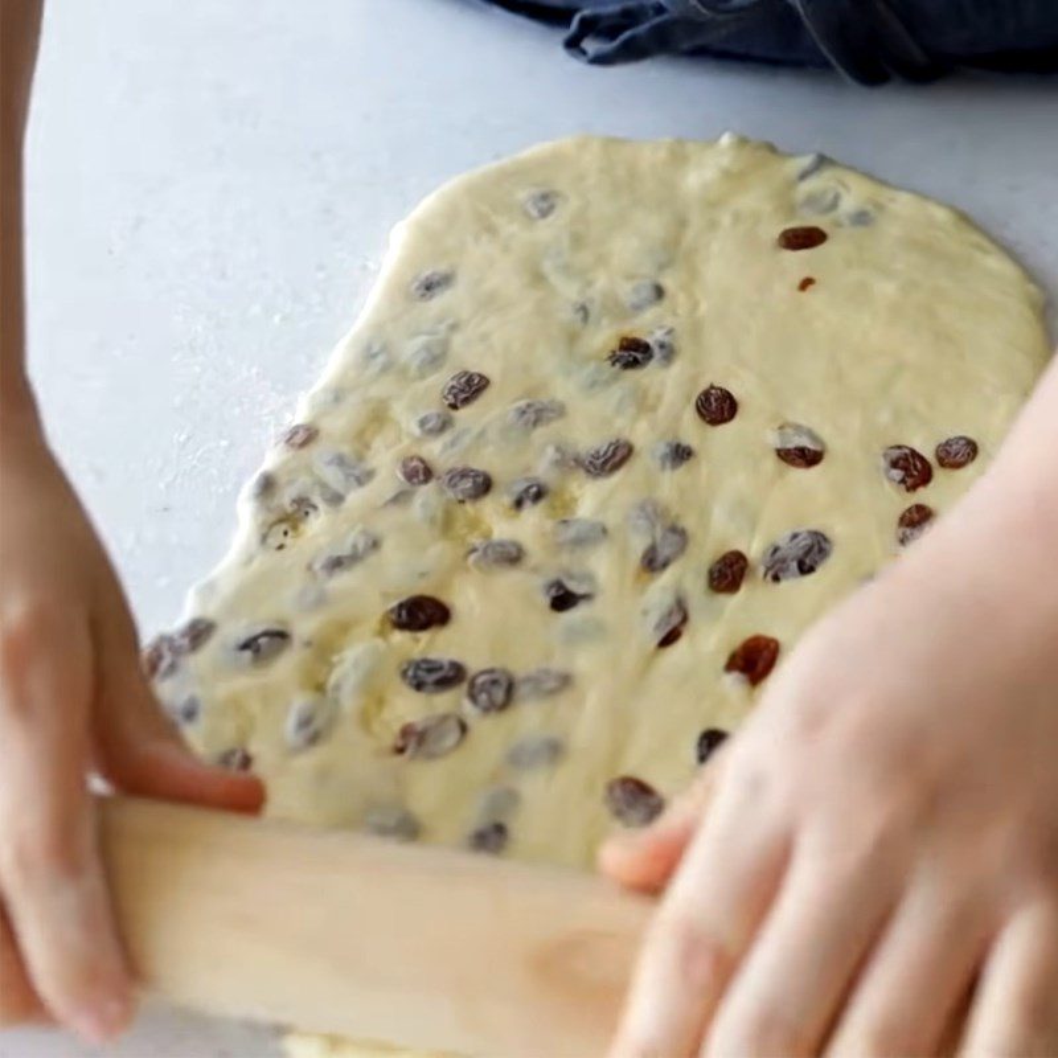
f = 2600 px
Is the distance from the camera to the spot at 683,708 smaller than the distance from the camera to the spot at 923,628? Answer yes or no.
No.
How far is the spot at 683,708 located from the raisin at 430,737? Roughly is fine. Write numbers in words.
Five centimetres.
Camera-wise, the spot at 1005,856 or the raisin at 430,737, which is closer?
The spot at 1005,856.
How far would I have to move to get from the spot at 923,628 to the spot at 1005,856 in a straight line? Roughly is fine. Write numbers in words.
Four centimetres.
